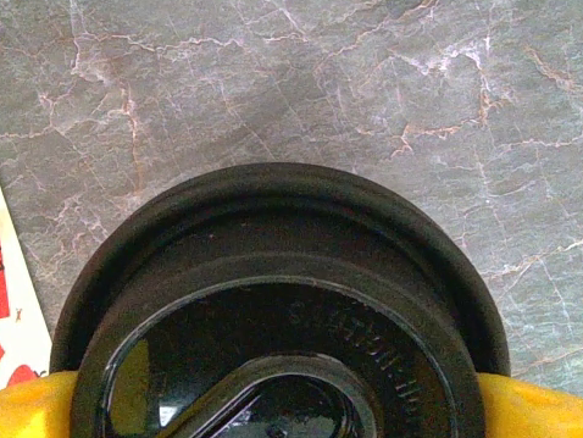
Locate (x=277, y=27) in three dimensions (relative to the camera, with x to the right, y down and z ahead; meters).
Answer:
(-0.005, -0.072, 0.177)

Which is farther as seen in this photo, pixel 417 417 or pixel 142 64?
pixel 142 64

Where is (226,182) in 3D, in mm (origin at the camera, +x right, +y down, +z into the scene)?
(-12, -7, 86)

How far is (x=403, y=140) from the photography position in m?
0.188

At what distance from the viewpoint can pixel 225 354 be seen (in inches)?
3.16

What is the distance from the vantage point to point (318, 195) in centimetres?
8.7

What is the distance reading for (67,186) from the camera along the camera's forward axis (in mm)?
194

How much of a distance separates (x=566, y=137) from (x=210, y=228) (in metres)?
0.162

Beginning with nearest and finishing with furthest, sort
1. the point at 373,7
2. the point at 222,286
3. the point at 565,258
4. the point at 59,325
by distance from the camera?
the point at 222,286, the point at 59,325, the point at 373,7, the point at 565,258

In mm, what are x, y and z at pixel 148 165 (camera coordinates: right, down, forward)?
(-58, -22, 192)

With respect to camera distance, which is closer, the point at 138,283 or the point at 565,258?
the point at 138,283

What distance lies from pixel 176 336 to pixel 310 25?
137 mm

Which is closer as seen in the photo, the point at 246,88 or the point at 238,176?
the point at 238,176

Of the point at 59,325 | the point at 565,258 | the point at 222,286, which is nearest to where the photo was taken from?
the point at 222,286

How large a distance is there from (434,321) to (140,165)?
148mm

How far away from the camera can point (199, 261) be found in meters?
0.075

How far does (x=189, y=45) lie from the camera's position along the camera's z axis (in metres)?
0.179

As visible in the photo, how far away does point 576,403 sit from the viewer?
0.256 feet

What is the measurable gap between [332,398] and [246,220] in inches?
1.36

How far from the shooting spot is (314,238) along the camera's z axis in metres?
0.078

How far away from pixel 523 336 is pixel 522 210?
5.6 cm

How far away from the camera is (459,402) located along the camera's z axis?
3.11 inches

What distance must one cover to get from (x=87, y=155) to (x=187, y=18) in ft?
0.221
